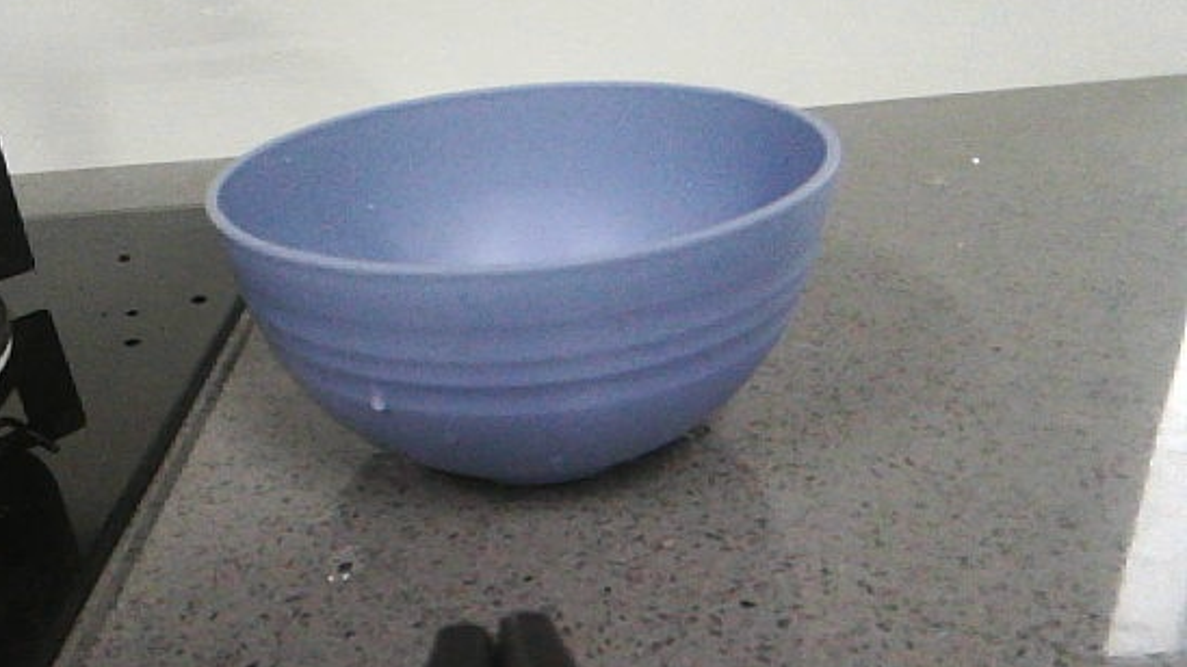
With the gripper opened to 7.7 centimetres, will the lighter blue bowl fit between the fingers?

nope

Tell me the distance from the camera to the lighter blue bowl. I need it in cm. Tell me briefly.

About 19 centimetres from the camera.

